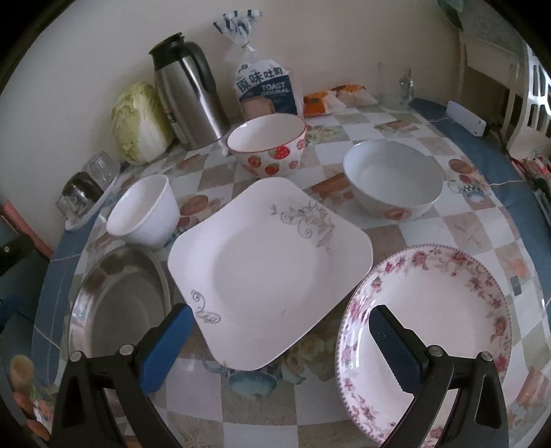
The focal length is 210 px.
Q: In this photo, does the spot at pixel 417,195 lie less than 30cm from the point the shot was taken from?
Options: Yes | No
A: Yes
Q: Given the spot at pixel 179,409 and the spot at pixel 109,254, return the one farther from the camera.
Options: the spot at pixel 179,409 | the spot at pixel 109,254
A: the spot at pixel 109,254
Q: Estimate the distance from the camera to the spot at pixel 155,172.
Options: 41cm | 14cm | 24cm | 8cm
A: 41cm
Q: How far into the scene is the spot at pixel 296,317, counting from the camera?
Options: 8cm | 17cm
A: 17cm
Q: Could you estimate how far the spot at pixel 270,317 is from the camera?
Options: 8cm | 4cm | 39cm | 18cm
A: 18cm
